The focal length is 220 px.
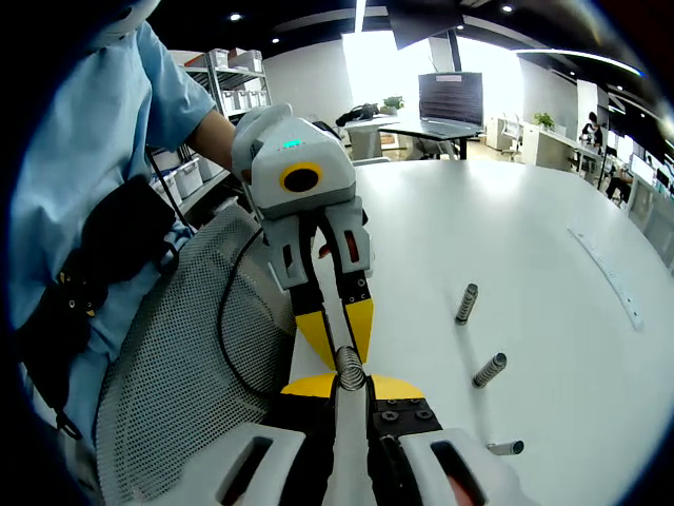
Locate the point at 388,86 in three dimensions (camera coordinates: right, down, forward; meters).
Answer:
(0.754, -3.345, 3.075)

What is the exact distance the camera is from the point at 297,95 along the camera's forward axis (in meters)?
3.247

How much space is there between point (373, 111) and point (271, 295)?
3.202 metres

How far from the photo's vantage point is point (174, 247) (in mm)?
181

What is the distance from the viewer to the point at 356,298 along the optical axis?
0.161m

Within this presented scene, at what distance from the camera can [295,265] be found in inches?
6.55

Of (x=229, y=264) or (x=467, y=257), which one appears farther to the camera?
(x=467, y=257)

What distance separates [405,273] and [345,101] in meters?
4.377

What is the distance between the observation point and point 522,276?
10.32 inches

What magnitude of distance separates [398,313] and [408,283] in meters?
0.052

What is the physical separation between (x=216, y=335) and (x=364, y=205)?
0.393 meters

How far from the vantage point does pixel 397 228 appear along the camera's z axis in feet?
1.303

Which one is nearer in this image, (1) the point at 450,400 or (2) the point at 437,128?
(1) the point at 450,400

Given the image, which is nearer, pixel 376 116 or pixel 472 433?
pixel 472 433

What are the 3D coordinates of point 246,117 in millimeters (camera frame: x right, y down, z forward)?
(-71, -107, 121)

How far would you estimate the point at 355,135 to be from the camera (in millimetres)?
2216

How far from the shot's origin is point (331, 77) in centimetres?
301.5
